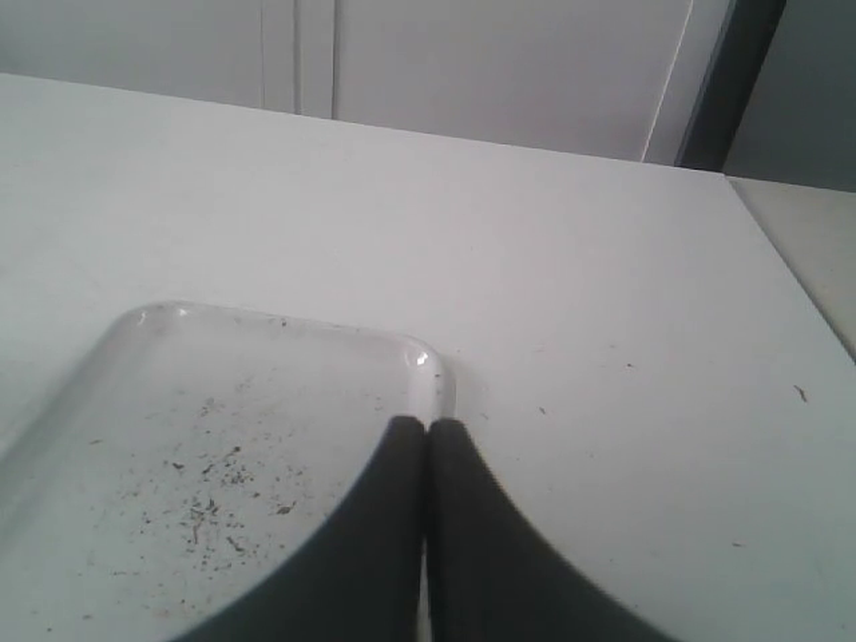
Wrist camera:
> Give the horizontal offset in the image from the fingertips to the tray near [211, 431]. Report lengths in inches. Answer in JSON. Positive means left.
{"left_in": 4.1}
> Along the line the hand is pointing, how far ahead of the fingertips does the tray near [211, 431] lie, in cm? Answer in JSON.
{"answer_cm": 18.7}
